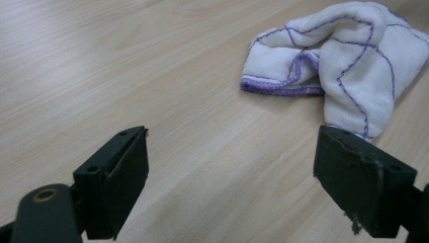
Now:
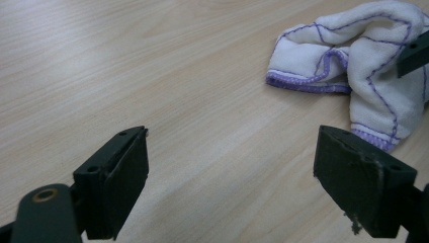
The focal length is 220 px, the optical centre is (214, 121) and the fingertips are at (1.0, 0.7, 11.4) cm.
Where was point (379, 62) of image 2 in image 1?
[347, 63]
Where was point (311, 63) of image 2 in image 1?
[283, 66]
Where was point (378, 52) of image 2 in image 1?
[346, 53]
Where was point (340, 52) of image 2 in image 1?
[310, 54]
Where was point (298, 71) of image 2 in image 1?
[272, 75]
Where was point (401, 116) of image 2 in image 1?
[371, 115]
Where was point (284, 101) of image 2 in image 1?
[260, 106]
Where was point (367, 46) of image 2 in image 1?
[335, 48]
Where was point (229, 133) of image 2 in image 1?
[205, 142]
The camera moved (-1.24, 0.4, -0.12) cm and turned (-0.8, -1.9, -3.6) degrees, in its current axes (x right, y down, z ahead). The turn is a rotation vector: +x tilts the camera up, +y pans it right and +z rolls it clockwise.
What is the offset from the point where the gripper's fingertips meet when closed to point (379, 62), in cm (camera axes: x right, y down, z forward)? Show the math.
Match in image 1: (347, 63)
Lens distortion: small
With the camera's turn undone = (347, 63) rotated by (0.8, 1.9, 3.6) degrees = (361, 67)
Disparity in x = 361 - 379 = -18 px
Pixels from centre = 361 - 214 = 147 px
Depth = (focal length * move right - pixels from centre * move ahead) / disparity = (220 * (-1.24) - 147 * (-0.12)) / (-18) = (-272.8 - (-17.64)) / (-18) = -255.16 / (-18) = 14.2 cm
Right of the camera: about 10.8 cm
Down from the camera: about -3.9 cm
From the fingertips = (right, down, depth) - fingertips = (10.8, -3.9, 14.2) - (1.0, 0.7, 11.4) = (9.8, -4.6, 2.8) cm
Between the fingers? no
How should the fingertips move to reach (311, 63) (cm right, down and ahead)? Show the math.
Match in image 1: (283, 66)
Lens distortion: small
With the camera's turn undone = (283, 66) rotated by (0.8, 1.9, 3.6) degrees = (295, 67)
Disparity in x = 295 - 311 = -16 px
Pixels from centre = 295 - 214 = 81 px
Depth = (focal length * move right - pixels from centre * move ahead) / disparity = (220 * (-1.24) - 81 * (-0.12)) / (-16) = (-272.8 - (-9.72)) / (-16) = -263.08 / (-16) = 16.4 cm
Right of the camera = (x - centre x) * depth / focal length = (311 - 214) * 16.4 / 220 = 7.2 cm
Down from the camera = (y - centre y) * depth / focal length = (63 - 121) * 16.4 / 220 = -4.3 cm
From the fingertips = (right, down, depth) - fingertips = (7.2, -4.3, 16.4) - (1.0, 0.7, 11.4) = (6.2, -5.0, 5.0) cm
Between the fingers? no
